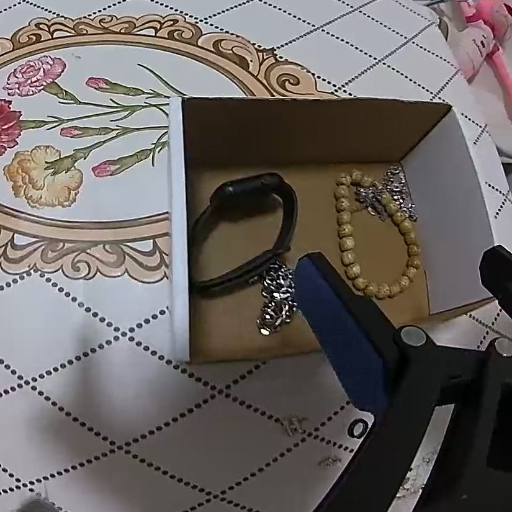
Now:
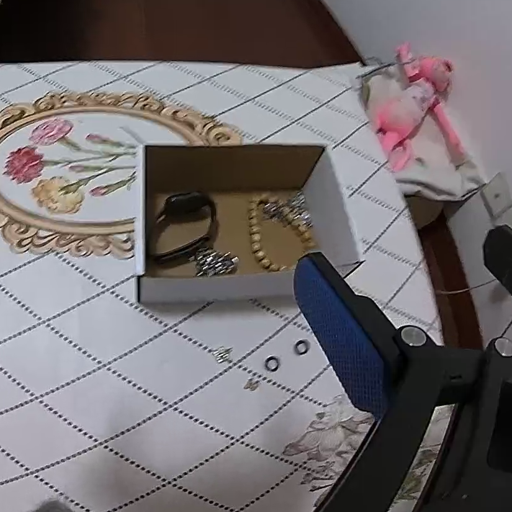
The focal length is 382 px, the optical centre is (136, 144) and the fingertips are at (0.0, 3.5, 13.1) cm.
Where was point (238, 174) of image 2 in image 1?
[321, 142]
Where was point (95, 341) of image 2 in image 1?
[107, 413]
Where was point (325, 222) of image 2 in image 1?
[441, 216]
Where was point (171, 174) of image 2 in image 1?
[223, 140]
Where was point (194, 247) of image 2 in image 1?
[260, 265]
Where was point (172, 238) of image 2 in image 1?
[224, 247]
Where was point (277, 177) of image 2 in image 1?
[374, 146]
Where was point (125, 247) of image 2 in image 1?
[149, 264]
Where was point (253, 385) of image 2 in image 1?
[331, 459]
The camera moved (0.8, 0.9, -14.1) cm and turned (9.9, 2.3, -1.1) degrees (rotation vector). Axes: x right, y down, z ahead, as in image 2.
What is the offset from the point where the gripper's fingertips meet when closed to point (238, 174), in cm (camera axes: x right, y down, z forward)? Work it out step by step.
Same point in image 1: (321, 142)
Lens distortion: too large to triangulate
Estimated depth ≈ 34.8 cm
Right of the camera ≈ 9.6 cm
Down from the camera ≈ 2.8 cm
From the fingertips = (right, down, depth) − fingertips = (9.6, 2.8, 34.8) − (0.0, 3.5, 13.1) = (9.6, -0.7, 21.7) cm
Between the fingers? no
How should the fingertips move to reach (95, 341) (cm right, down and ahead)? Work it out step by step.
Same point in image 1: (107, 413)
Lens distortion: too large to triangulate
Estimated depth ≈ 27.9 cm
Right of the camera ≈ -3.3 cm
Down from the camera ≈ 15.9 cm
From the fingertips = (right, down, depth) − fingertips = (-3.3, 15.9, 27.9) − (0.0, 3.5, 13.1) = (-3.3, 12.4, 14.8) cm
Between the fingers? no
